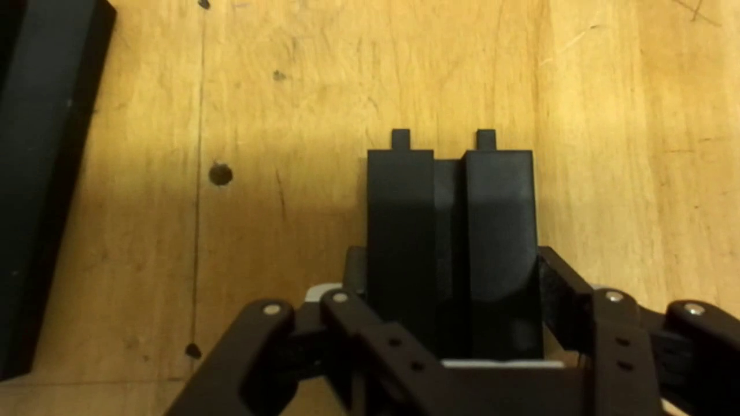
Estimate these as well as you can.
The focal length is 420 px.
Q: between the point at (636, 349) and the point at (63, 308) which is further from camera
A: My answer is the point at (63, 308).
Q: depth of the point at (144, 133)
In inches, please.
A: Approximately 6.9 inches.
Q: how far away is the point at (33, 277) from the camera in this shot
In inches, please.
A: Looks like 6.2 inches.
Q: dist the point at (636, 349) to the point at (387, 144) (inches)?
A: I get 4.5 inches.
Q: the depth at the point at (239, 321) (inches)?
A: 4.3 inches, roughly.
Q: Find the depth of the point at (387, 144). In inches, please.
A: 6.9 inches.
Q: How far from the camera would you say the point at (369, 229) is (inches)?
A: Around 6.1 inches.
